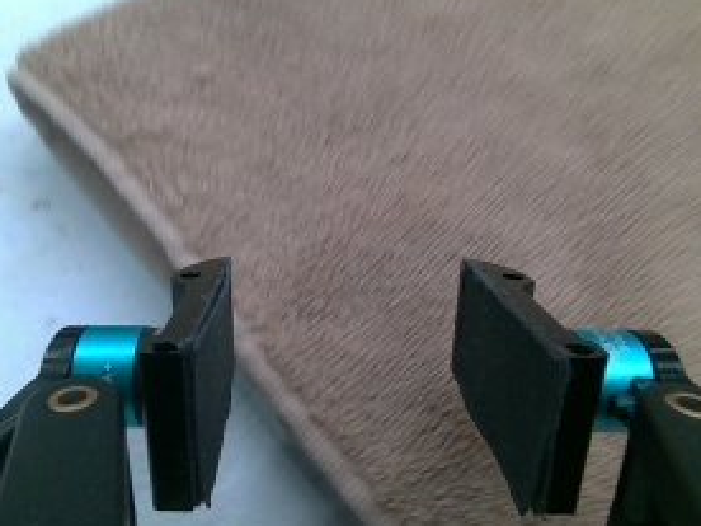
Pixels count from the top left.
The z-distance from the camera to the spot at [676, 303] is 12.9 cm.
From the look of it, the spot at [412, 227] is 13.2 cm from the camera.
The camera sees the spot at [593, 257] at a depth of 13.4 cm.
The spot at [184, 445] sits 6.9 cm from the camera.
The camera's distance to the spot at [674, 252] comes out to 13.8 cm.
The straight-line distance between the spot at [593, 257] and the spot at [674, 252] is 2.1 cm.
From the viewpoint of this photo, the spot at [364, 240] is 12.7 cm away.
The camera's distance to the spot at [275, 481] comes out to 11.4 cm.
